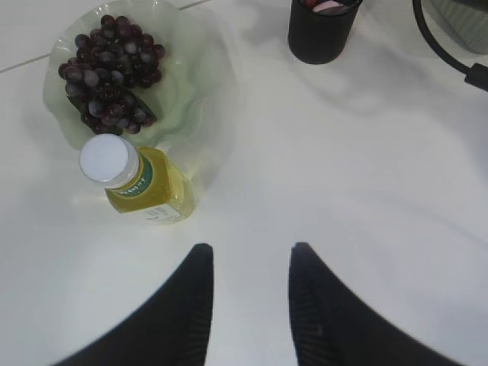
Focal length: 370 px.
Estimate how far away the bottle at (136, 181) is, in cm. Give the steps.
Real size ≈ 6.5 cm
Edges: (126, 213), (148, 147)
Size in pixels = sqrt((148 - 126)^2 + (213 - 147)^2) = 70 px
Distance from the camera = focal length * real size / size in pixels = 370 * 6.5 / 70 = 34.4 cm
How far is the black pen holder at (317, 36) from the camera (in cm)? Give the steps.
Real size ≈ 7.5 cm
Edges: (289, 32), (348, 32)
Size in pixels = 348 - 289 = 59 px
Distance from the camera = focal length * real size / size in pixels = 370 * 7.5 / 59 = 47.0 cm
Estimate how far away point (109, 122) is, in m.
0.443
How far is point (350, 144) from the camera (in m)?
0.487
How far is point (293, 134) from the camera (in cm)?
49.4
